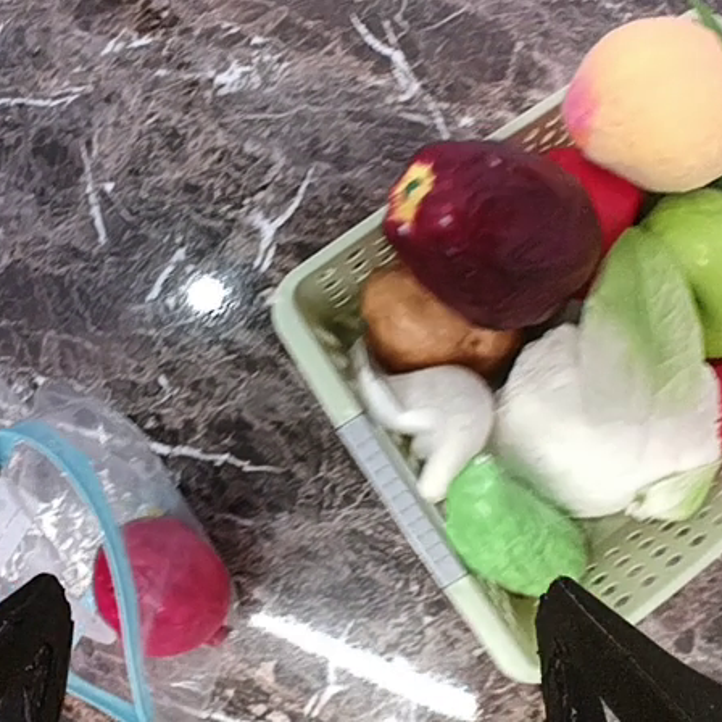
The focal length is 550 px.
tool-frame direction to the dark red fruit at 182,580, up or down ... down
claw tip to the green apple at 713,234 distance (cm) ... 21.3
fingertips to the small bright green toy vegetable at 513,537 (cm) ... 11.6
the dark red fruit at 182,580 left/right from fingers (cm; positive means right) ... -5.8
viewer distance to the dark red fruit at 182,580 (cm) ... 24.2
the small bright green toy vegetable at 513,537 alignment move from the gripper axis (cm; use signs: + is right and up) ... [7.5, -5.5]
